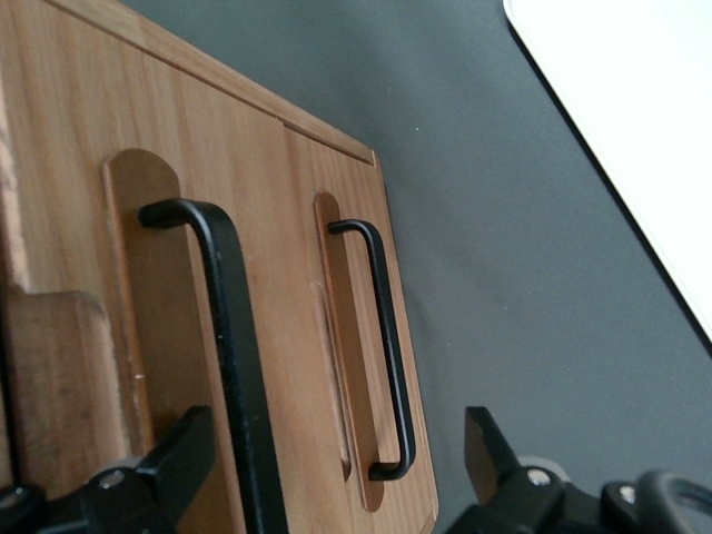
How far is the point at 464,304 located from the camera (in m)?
0.383

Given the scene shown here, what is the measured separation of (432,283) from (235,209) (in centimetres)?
23.6

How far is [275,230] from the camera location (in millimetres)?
223

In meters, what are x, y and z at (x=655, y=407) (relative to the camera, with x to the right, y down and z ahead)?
(0.227, 0.108, 0.328)

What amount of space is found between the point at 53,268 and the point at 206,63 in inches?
4.93

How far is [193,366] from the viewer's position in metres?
0.149

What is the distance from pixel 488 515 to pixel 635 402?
325 millimetres

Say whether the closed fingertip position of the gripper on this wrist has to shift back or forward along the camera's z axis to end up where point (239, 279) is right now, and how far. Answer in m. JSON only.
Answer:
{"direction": "back", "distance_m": 0.022}

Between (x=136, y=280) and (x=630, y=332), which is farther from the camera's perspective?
(x=630, y=332)

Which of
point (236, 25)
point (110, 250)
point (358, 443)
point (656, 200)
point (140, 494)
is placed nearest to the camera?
point (140, 494)

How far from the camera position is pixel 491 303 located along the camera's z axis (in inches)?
14.71

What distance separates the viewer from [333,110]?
423 millimetres

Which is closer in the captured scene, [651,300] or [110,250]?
[110,250]

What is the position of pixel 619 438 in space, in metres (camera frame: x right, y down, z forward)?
(0.206, 0.137, 0.339)

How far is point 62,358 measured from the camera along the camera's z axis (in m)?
0.115

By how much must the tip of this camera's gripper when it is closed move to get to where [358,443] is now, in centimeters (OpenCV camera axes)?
(0.8, 5.4, 10.6)

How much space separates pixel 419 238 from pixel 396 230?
2.4cm

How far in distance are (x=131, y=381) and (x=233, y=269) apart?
0.150 ft

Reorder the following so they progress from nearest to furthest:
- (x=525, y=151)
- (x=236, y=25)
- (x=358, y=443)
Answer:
(x=358, y=443) < (x=525, y=151) < (x=236, y=25)

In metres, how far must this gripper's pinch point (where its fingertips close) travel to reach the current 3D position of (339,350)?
0.105

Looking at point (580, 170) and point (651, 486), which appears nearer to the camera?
point (651, 486)

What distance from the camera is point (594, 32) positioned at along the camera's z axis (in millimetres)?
326

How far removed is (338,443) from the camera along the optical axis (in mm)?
240

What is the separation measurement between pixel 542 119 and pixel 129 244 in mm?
326

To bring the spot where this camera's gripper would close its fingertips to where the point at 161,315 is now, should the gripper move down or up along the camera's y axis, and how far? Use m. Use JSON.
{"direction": "up", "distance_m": 0.037}

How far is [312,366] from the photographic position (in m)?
0.231

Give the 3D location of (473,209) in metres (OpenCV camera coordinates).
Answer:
(0.098, -0.051, 0.375)
